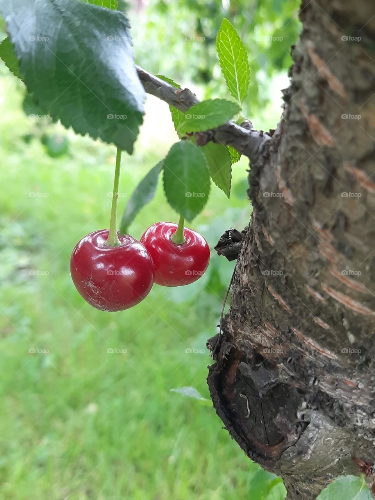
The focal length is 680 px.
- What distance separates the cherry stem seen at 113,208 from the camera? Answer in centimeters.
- 19.0 centimeters
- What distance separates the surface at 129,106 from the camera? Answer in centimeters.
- 15.3 centimeters
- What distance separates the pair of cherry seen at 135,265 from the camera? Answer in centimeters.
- 19.7 centimeters
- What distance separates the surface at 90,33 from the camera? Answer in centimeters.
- 15.7 centimeters
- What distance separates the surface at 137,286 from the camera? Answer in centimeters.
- 19.8 centimeters
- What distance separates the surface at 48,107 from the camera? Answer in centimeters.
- 15.5 centimeters
